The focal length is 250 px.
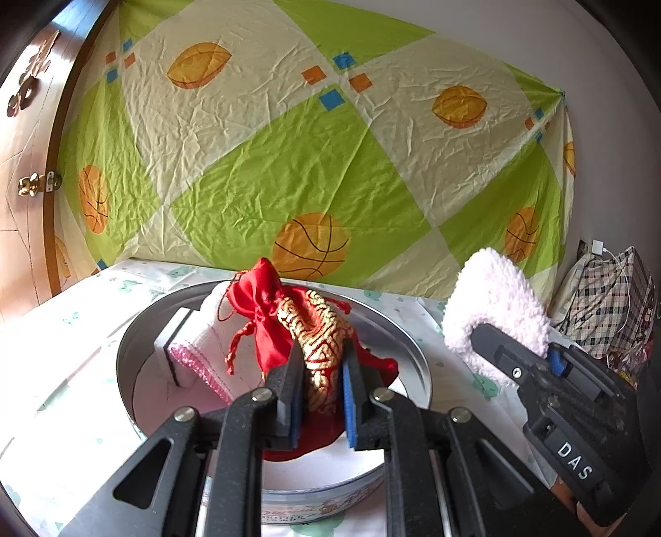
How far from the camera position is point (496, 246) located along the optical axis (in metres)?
0.523

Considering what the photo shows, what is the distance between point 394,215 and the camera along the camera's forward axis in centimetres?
47.1

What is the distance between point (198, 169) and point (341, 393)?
1.559 feet

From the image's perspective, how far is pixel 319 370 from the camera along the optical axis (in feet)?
0.316

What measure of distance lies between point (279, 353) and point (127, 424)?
0.168 metres

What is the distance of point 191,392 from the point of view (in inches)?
7.54

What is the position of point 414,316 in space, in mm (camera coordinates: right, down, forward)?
(175, 65, 460)

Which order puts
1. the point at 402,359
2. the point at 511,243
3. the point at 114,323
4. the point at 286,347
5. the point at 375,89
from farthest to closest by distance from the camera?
the point at 511,243 > the point at 375,89 > the point at 114,323 > the point at 402,359 > the point at 286,347

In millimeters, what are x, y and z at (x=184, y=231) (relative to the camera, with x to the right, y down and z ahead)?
(-284, -104, 456)

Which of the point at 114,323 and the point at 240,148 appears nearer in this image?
the point at 114,323

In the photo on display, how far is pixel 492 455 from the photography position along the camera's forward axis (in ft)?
0.159

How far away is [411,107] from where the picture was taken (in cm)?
39.0

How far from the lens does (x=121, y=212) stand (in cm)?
41.8

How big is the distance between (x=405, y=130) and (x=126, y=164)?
1.925ft

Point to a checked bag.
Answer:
(607,296)

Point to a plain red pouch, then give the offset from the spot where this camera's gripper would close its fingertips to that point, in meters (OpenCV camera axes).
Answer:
(255, 306), offset (-0.038, -0.021, 0.008)

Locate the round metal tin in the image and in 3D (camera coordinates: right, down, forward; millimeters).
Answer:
[408,351], at (83, 67, 227)

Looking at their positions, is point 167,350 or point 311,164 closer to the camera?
point 167,350

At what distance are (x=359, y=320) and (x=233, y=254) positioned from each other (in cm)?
31.1

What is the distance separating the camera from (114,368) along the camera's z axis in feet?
0.615
